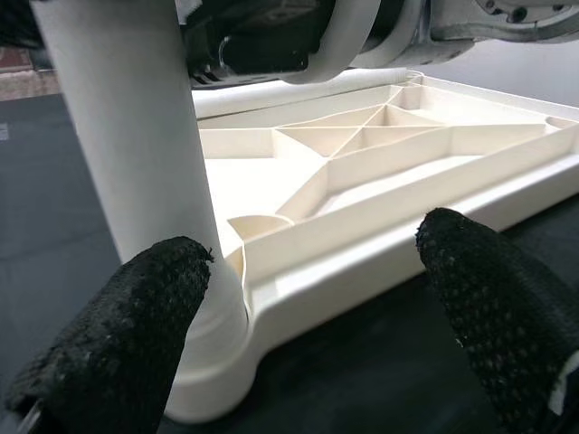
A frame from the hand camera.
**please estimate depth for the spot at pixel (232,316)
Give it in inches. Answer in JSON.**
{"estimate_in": 6.2}

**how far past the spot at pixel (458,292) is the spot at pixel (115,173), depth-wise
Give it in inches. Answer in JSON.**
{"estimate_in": 1.1}

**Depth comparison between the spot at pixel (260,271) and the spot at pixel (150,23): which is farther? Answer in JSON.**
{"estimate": "spot at pixel (260,271)"}

